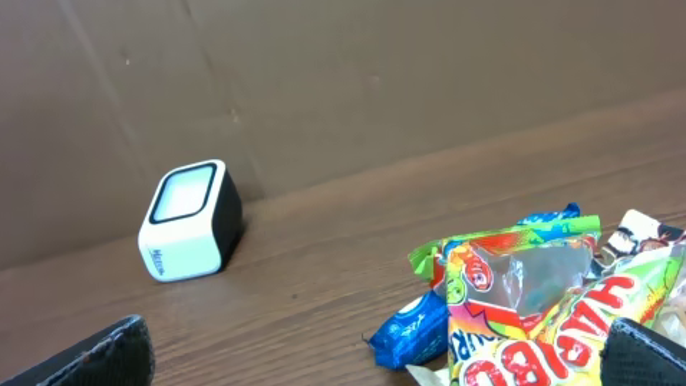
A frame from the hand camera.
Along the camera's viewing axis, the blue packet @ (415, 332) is 12 in out.
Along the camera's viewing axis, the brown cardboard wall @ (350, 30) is 22 in out.
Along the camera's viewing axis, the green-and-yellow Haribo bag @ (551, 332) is 9 in out.
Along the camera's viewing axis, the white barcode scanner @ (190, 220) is 20 in out.
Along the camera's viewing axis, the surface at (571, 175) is 19 in out.
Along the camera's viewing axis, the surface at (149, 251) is 21 in out.
